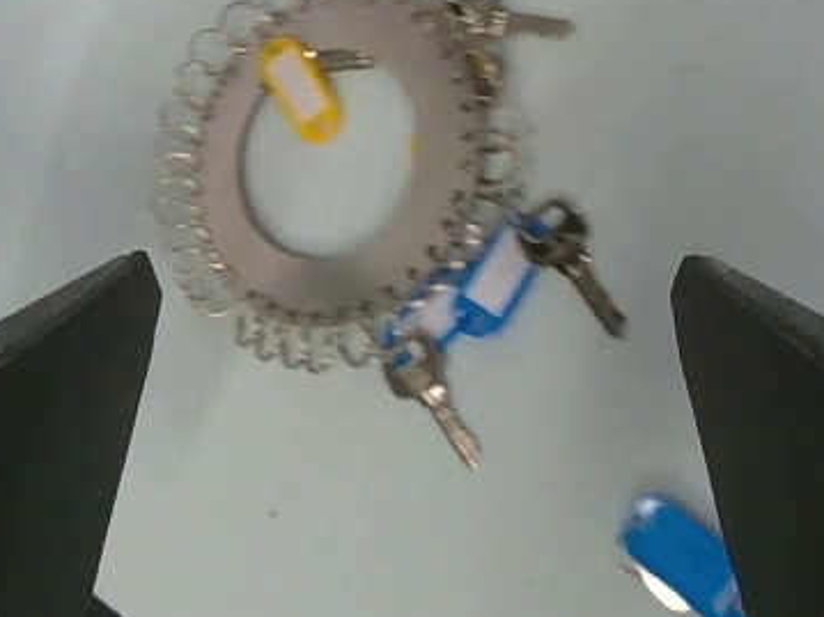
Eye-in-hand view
Q1. How big is the blue key tag at (494, 285) along its longest side? In cm, please. Tell me briefly.
A1. It measures roughly 3.9 centimetres.

Q2. Please estimate how far the blue key tag at (494, 285) lies from the yellow key tag at (297, 79). In cm, please. Tell me briefly.
A2. Somewhere around 12.5 centimetres.

Q3. So how far away from us is the blue key tag at (494, 285) in this picture? In cm, please. Tell me briefly.
A3. It's 33.2 centimetres away.

